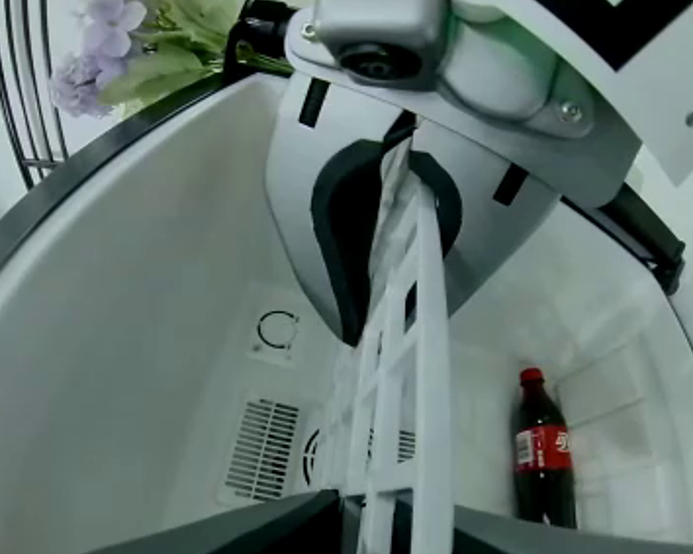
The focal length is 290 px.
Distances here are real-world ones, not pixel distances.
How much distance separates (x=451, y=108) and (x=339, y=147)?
3.6 cm

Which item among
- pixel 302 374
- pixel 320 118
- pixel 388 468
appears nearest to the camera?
pixel 388 468

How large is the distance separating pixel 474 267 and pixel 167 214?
0.436ft

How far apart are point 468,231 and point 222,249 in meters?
0.170

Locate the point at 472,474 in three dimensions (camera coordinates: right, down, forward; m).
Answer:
(0.134, 0.202, 0.246)

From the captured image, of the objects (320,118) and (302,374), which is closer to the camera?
(320,118)

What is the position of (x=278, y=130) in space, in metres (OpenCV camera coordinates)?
(-0.023, -0.050, 0.099)

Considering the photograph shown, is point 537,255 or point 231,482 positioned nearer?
point 231,482

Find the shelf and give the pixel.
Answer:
(396, 421)

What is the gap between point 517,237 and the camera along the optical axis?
0.297ft

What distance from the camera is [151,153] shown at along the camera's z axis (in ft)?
0.356

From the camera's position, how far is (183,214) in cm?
14.4

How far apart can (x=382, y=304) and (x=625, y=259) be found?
0.284 meters

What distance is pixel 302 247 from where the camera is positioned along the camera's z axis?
0.119 metres

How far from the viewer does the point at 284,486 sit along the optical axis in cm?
20.1

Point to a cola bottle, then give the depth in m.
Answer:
(541,447), 0.234 m

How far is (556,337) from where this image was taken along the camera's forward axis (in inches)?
12.09

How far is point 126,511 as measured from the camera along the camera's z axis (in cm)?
11.3

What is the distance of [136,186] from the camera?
0.103 m
